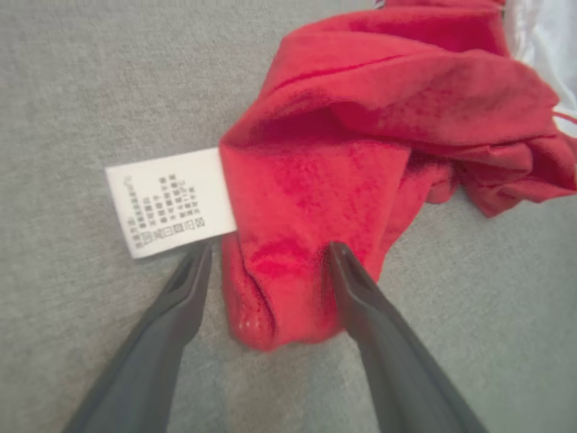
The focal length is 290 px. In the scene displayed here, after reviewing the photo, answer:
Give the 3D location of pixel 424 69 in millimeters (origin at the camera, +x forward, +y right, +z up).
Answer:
(97, 44, 47)

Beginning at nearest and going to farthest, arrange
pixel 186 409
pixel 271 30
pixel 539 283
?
pixel 186 409
pixel 271 30
pixel 539 283

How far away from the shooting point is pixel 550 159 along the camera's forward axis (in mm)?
141

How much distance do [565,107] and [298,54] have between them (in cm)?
20.1

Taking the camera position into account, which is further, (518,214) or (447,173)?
(518,214)

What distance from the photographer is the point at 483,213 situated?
17.5 cm

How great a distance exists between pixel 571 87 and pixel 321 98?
205 millimetres

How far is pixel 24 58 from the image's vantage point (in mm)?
99

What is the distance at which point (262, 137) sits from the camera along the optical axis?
0.097m

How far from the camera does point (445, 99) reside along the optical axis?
11.0 cm

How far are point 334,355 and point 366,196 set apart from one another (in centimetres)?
6.1

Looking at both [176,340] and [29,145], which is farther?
[29,145]

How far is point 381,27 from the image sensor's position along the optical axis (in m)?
0.110

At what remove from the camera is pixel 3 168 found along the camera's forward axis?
86 mm

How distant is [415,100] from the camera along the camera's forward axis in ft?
0.347

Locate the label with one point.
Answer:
(169, 201)

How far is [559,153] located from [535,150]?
0.011 metres

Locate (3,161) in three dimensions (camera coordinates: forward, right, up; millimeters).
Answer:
(87, -90, 18)
